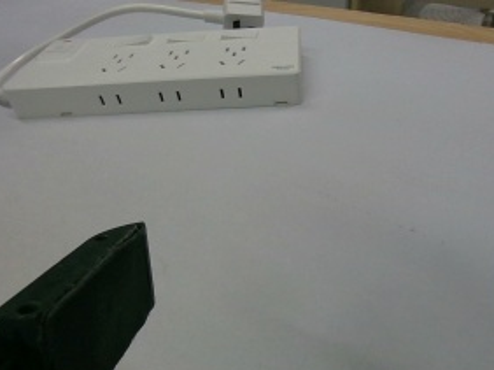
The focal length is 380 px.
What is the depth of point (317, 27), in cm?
37.4
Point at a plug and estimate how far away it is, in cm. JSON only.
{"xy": [239, 20], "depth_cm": 33.5}
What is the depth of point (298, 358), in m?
0.14
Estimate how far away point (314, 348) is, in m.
0.14
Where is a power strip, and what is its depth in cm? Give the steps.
Pixel: (212, 69)
Endpoints: (7, 80), (301, 65)
Size in the image = √((301 − 7)² + (80 − 65)²) = 294 px
Real size ≈ 21.4 cm
Depth = focal length × real size ÷ size in the image = 380 × 21.4 ÷ 294 = 27.7 cm
